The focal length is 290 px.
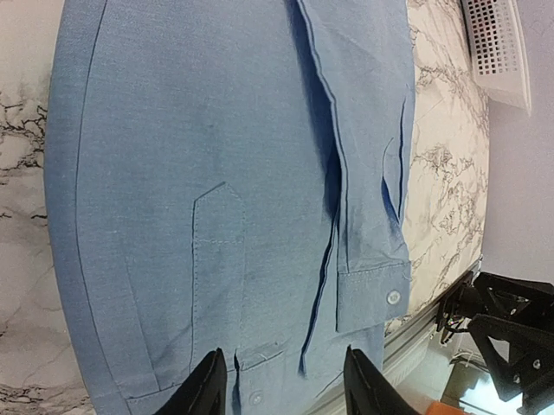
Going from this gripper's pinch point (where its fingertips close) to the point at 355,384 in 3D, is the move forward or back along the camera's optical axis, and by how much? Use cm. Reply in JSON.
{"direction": "back", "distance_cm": 1.7}

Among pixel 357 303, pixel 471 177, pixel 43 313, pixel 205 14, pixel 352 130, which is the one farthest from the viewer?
pixel 471 177

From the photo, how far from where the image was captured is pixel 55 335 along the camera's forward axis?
10.1cm

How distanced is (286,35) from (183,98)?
77 mm

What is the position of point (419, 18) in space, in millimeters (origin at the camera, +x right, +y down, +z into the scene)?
(166, -237, 274)

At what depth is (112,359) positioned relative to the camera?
10.9 centimetres

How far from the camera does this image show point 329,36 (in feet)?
0.551

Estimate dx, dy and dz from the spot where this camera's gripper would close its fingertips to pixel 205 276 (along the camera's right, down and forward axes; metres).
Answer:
(-0.039, -0.022, 0.047)

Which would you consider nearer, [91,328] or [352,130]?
[91,328]

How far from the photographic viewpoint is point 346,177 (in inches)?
7.57

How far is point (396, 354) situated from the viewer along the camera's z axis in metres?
0.337

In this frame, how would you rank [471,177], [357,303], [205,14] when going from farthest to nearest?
1. [471,177]
2. [357,303]
3. [205,14]

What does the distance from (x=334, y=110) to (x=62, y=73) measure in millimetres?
155

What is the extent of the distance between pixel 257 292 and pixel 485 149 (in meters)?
0.604

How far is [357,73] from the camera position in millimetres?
192

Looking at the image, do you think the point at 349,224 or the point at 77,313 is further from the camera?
the point at 349,224

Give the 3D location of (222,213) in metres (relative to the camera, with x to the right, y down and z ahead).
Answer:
(-0.030, 0.000, 0.143)

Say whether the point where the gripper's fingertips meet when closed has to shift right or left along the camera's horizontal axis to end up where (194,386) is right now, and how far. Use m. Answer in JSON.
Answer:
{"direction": "left", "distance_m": 0.025}

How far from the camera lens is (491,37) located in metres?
0.359

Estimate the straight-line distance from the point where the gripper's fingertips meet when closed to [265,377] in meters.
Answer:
0.097

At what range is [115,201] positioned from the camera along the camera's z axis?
0.109 m

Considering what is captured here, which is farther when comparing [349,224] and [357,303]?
[357,303]

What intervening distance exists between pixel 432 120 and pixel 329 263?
0.235 metres

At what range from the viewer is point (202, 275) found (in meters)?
0.139

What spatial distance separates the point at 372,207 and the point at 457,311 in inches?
16.41

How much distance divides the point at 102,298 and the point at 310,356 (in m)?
0.159

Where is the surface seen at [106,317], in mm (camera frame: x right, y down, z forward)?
(-78, 46, 108)
